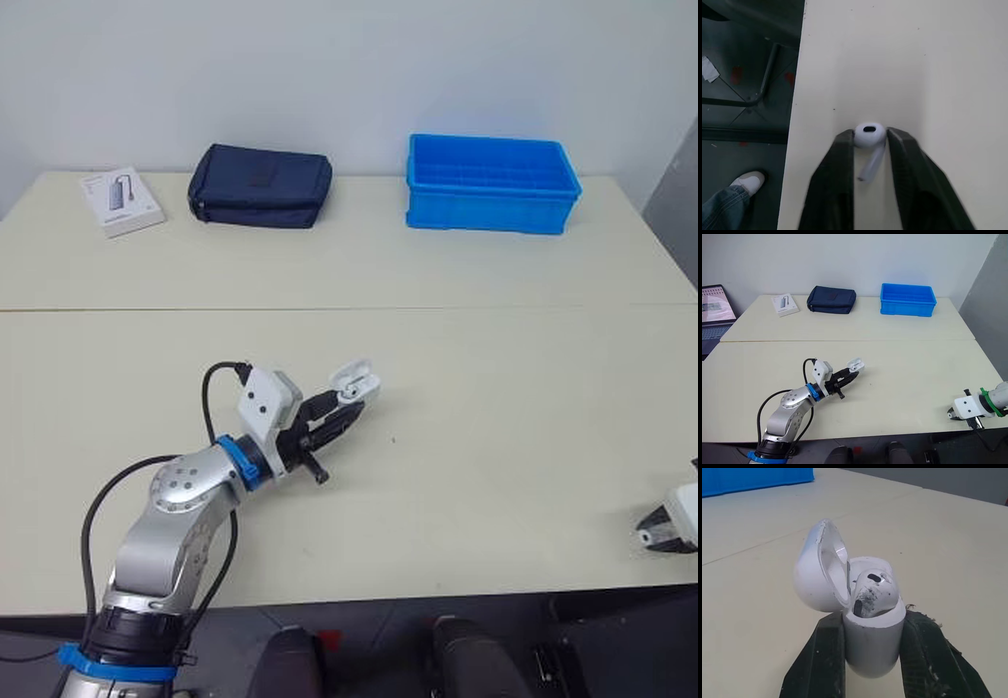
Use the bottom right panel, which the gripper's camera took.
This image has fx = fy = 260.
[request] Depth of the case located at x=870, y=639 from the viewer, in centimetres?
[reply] about 7.6 centimetres
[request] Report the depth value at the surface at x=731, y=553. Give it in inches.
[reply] about 11.1 inches
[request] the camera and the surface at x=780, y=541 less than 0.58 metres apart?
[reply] yes
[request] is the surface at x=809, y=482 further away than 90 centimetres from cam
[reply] no
